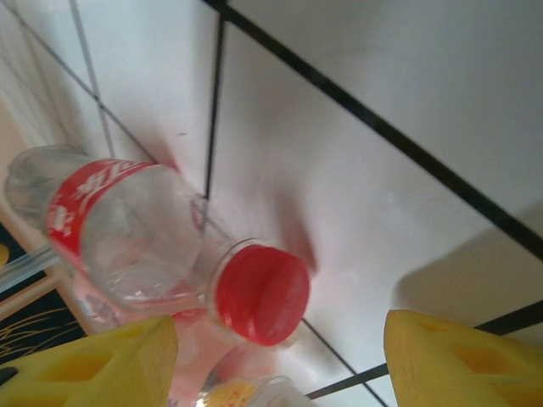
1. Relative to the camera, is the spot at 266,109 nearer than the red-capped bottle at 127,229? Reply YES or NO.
YES
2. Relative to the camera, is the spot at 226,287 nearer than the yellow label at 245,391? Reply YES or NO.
YES
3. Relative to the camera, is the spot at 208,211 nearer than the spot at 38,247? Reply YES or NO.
YES
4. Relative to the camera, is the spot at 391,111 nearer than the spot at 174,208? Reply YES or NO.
YES
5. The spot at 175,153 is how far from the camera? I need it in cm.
around 15.5 centimeters
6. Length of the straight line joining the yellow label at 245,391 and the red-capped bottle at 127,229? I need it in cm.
around 8.3 centimeters
